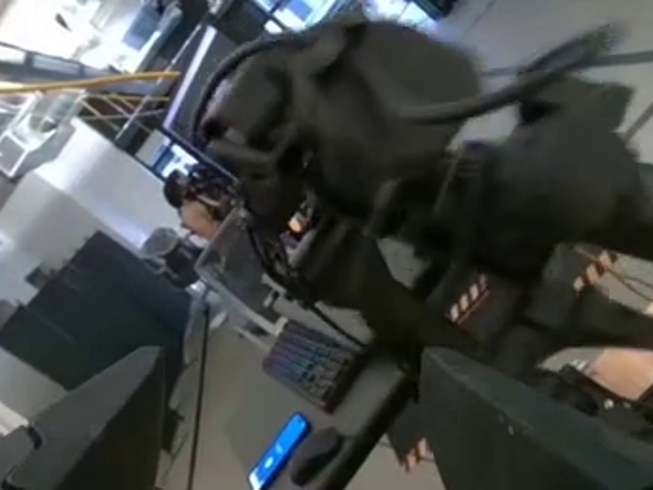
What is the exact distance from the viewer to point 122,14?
4.635 meters

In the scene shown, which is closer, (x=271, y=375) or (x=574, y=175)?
(x=574, y=175)

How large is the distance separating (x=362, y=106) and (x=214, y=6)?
511.5cm

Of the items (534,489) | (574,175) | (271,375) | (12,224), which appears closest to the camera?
(534,489)

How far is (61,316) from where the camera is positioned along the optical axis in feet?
15.232

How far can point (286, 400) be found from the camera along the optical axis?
4.230 feet

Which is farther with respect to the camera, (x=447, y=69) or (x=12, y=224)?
(x=12, y=224)

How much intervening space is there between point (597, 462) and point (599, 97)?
0.889ft

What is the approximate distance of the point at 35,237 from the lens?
4694 mm

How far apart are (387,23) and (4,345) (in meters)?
5.003

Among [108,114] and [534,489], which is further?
[108,114]

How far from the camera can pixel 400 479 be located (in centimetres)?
255.6

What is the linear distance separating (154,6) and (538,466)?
17.388 feet

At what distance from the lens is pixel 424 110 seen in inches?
9.73

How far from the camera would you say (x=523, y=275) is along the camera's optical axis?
0.324 m

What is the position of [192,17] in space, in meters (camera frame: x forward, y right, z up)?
(4.918, -1.097, 1.836)

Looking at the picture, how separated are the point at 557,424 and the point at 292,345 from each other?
1309 mm

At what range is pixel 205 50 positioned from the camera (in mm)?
1009

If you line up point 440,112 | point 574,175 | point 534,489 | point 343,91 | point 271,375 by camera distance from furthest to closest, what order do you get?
point 271,375 > point 574,175 > point 343,91 > point 440,112 > point 534,489

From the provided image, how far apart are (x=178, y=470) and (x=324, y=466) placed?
11.931 ft

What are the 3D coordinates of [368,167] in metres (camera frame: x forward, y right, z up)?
(0.275, 0.017, 0.034)

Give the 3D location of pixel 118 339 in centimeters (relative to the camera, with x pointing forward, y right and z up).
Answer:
(478.4, -169.1, -76.7)

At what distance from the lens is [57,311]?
4640 millimetres
